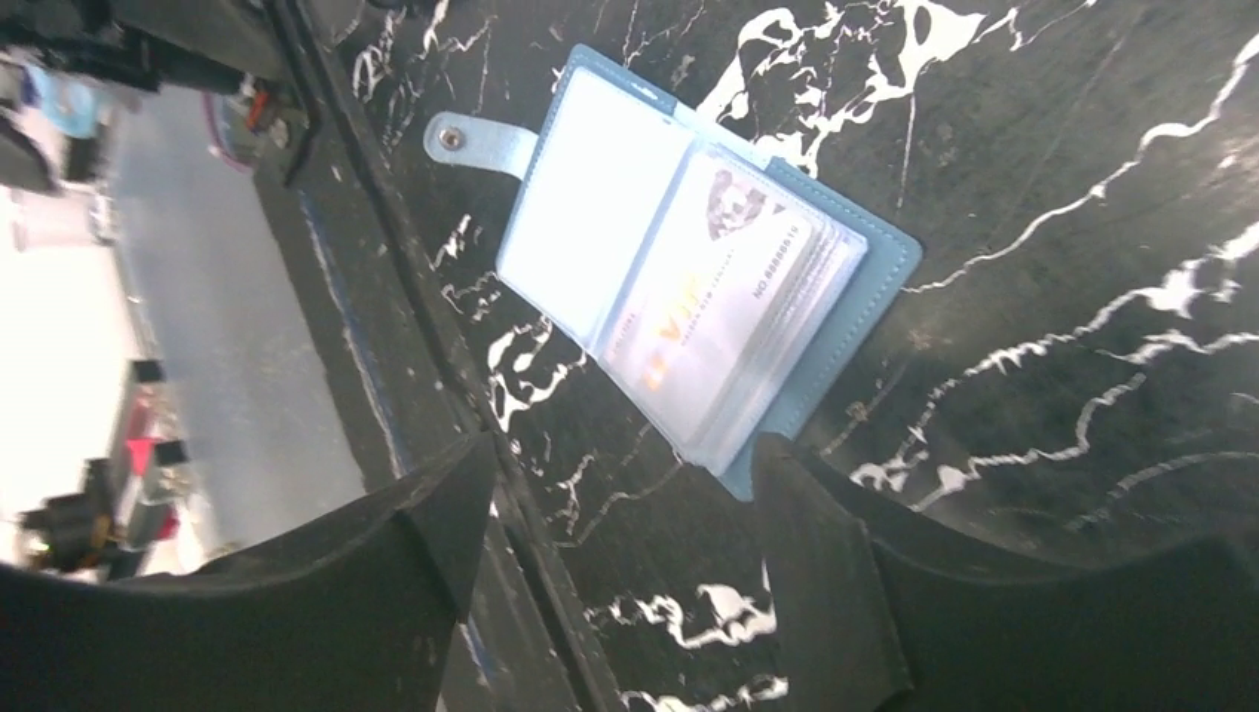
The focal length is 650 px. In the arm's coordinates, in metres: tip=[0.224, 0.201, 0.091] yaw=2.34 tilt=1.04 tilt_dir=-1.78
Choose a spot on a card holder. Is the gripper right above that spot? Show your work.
Card holder: at (719, 275)
Going straight down, the gripper lands at: (787, 408)
Gap right in the image ≈ -0.023 m
Gap up in the image ≈ 0.043 m
Image right, in the arm's axes = (cos(yaw), sin(yaw)) = (cos(2.34), sin(2.34)) = (-0.696, 0.718)
Image up, in the arm's axes = (-sin(yaw), cos(yaw)) = (-0.718, -0.696)
Move = gap right × image right + gap up × image up = -0.023 × (-0.696, 0.718) + 0.043 × (-0.718, -0.696) = (-0.015, -0.046) m
New position = tip + move = (0.224, 0.201) + (-0.015, -0.046) = (0.209, 0.155) m
Distance to move = √((-0.015)² + (-0.046)²) = 0.048 m
Lined up (within 0.02 m)? 0.048 ≥ 0.02, so no
